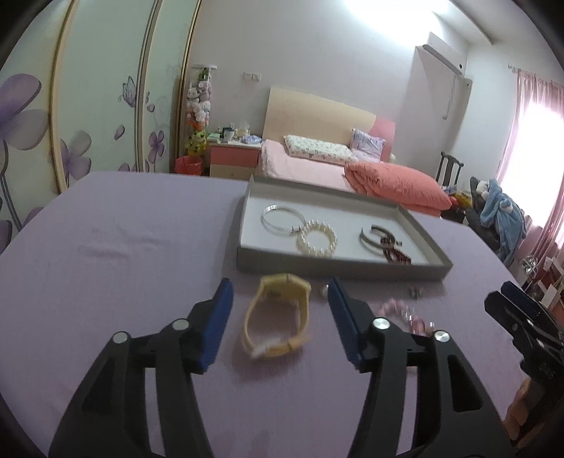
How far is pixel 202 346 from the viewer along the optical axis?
0.07 m

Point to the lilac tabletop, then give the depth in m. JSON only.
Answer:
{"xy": [116, 253], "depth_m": 0.201}

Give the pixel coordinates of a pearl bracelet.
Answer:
[317, 236]

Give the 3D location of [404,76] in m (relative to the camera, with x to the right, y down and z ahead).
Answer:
(1.427, -1.767, 1.722)

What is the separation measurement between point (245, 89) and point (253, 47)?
46.4 cm

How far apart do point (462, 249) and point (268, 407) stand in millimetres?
534

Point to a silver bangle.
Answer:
(280, 219)

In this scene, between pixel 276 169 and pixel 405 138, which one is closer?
pixel 276 169

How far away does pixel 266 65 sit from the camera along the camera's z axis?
163.2 centimetres

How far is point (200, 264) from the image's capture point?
0.736 ft

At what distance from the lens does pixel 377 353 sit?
0.06 meters

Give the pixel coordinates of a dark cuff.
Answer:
(375,235)

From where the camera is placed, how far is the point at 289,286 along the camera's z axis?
7.33 inches

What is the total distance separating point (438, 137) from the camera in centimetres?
217.0

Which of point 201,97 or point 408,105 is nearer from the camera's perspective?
point 201,97

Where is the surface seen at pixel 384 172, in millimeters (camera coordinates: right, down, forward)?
(630, -352, 1191)

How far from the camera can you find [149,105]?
43.55 inches

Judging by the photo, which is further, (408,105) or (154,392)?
(408,105)

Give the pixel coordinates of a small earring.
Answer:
[324, 289]

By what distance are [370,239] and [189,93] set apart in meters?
1.97

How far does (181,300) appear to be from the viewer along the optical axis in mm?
180

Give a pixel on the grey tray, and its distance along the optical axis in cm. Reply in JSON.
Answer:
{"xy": [343, 271], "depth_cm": 23.6}

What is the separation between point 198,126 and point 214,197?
1.77m
